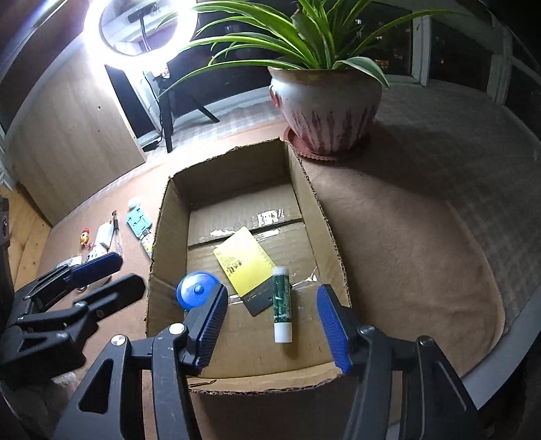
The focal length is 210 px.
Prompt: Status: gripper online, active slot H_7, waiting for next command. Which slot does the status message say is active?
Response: The active slot is H_7.

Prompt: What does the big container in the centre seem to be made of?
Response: It seems to be made of brown cardboard.

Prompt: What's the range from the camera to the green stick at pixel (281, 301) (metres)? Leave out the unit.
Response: 0.174

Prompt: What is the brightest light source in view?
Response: The brightest light is a glowing white ring light at the top left.

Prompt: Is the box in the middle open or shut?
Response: Open at the top

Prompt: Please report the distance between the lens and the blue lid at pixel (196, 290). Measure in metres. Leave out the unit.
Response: 0.199

